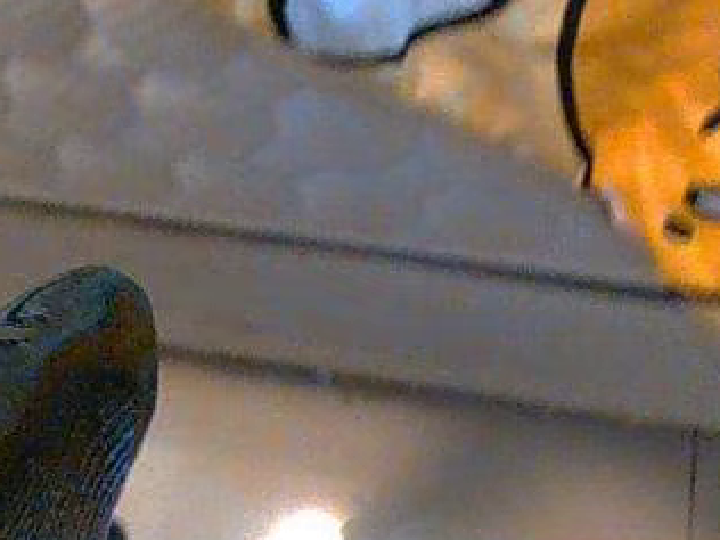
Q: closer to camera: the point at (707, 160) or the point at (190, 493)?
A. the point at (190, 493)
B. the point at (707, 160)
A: B
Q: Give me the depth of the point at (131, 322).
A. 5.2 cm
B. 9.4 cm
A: B
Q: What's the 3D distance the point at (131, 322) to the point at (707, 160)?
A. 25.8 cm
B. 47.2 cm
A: A
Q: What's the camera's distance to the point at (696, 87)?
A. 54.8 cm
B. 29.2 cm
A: B
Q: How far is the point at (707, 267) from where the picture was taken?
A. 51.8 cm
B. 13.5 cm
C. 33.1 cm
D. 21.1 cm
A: C
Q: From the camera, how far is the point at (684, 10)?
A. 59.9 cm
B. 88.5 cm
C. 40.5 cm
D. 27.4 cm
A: D
